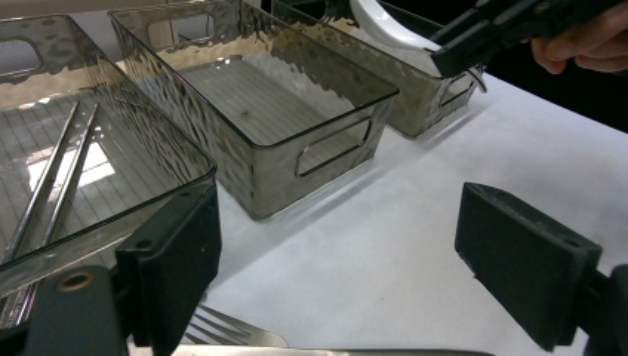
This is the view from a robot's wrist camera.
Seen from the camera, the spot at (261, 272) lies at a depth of 22.4 centimeters.
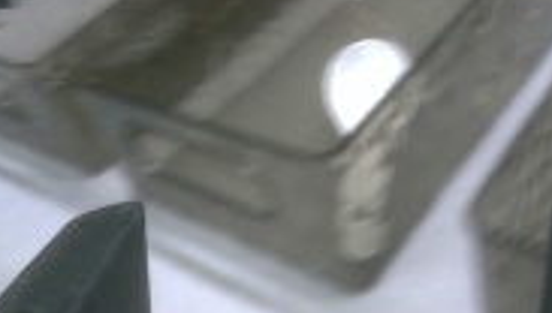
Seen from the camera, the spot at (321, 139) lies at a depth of 34.6 centimeters.
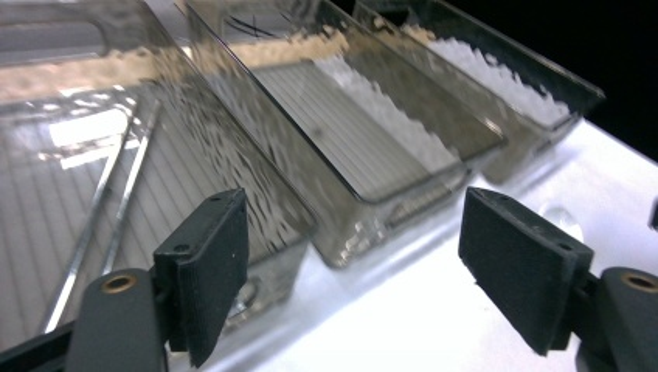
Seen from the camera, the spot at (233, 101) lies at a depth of 28.0 centimeters.
